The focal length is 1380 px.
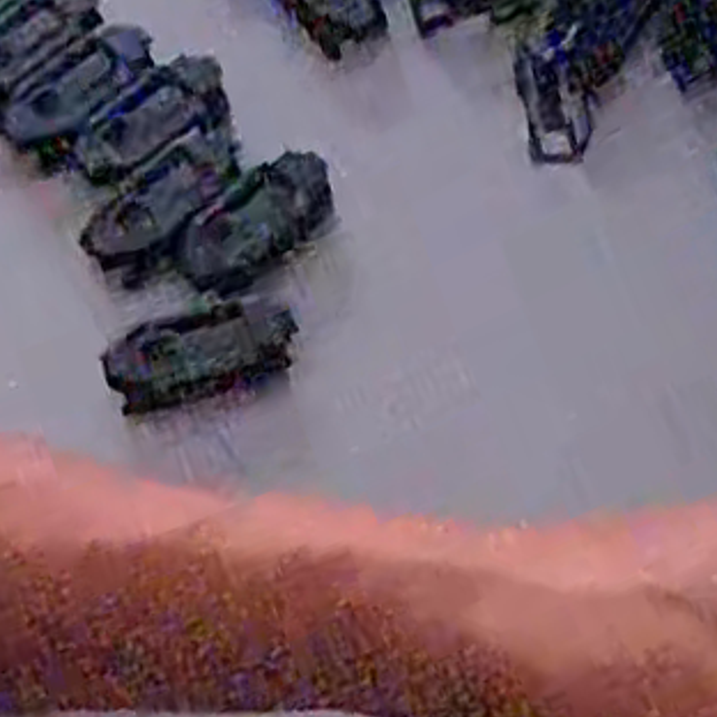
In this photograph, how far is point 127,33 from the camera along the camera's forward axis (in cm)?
40.2

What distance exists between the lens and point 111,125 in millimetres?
389

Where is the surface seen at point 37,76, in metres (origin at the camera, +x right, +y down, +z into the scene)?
(-0.092, -0.081, 0.393)

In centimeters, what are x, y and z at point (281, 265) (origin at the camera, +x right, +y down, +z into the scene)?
(-2.1, -2.6, 37.7)

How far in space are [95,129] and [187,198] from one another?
0.03 meters

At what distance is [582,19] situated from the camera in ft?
1.36

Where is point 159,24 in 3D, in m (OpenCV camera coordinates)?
(-0.059, -0.099, 0.406)

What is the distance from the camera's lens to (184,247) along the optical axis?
377mm

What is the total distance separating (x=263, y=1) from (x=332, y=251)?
0.281ft

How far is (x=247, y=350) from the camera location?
36.5cm

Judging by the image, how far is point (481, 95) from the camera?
0.41 meters

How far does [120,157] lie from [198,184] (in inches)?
0.93

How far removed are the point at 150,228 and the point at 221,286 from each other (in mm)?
27

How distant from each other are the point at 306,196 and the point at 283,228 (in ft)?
0.04

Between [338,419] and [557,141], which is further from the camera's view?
[557,141]

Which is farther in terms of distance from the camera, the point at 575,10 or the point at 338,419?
the point at 575,10

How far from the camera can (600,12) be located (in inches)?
16.34

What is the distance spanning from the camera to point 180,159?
38.5 centimetres

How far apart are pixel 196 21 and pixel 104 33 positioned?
0.03 metres

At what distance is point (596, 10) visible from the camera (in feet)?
1.36
